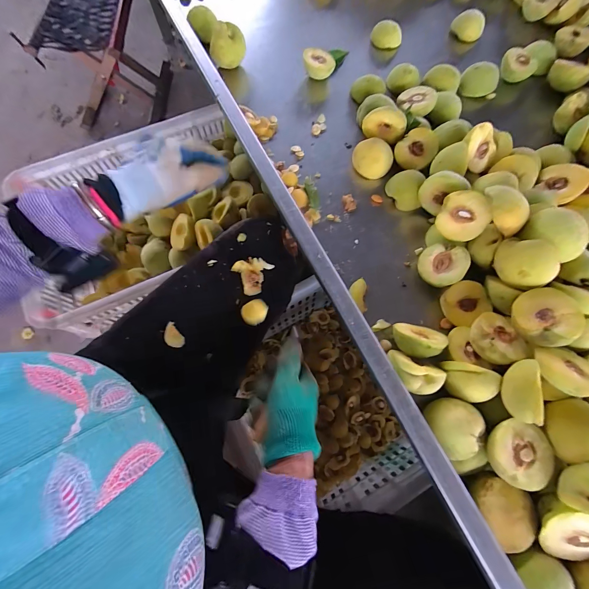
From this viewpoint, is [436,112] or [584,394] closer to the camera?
[584,394]

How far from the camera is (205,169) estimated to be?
331mm

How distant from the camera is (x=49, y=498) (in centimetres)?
15.8

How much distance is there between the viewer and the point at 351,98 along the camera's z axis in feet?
1.554

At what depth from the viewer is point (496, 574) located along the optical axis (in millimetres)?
243

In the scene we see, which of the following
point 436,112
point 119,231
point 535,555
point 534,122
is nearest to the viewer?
point 535,555

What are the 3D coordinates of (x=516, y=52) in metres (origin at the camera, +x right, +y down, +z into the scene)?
(0.353, -0.385, 0.468)

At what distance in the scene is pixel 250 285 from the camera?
14.69 inches

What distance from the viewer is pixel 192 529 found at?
0.696ft

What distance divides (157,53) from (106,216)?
3.704 feet

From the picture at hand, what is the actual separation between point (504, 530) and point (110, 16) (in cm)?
123.6

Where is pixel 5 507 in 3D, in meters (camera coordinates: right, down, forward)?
(-0.141, 0.104, 0.143)

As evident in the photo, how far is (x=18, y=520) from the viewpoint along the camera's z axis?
5.66 inches

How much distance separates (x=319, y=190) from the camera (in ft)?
1.335

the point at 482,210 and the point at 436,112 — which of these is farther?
the point at 436,112

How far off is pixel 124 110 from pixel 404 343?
1177mm

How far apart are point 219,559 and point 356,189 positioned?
44.7cm

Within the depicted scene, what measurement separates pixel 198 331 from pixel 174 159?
215 millimetres

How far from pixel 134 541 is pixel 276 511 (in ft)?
0.380

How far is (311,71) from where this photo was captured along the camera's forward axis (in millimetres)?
466

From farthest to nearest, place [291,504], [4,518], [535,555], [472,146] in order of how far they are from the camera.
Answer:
1. [472,146]
2. [535,555]
3. [291,504]
4. [4,518]

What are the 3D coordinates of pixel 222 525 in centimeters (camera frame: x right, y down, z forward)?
(-7.0, 22.4, 28.5)

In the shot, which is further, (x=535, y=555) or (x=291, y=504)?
(x=535, y=555)
